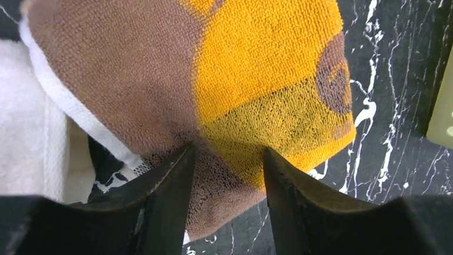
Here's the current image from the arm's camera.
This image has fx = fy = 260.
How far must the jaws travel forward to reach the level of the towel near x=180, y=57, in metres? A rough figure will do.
The towel near x=180, y=57 is 0.02 m ahead.
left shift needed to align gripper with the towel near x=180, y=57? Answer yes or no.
Yes.
